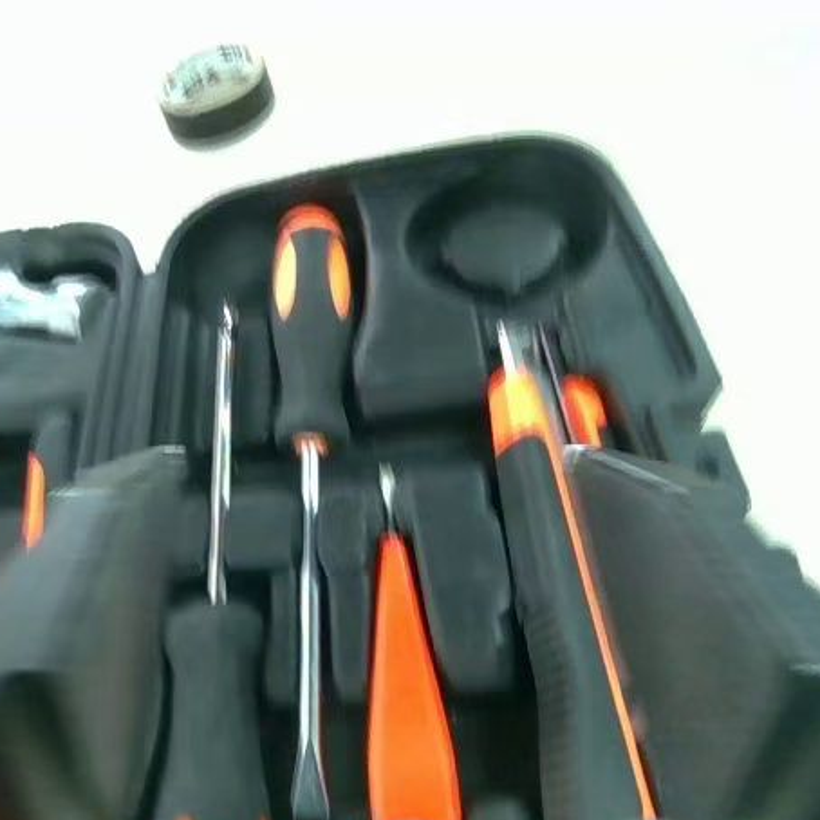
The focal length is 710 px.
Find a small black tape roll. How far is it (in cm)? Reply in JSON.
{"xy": [215, 93], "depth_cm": 29.7}
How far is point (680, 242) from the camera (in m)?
0.218
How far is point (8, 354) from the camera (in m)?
0.226
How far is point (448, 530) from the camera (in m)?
0.163
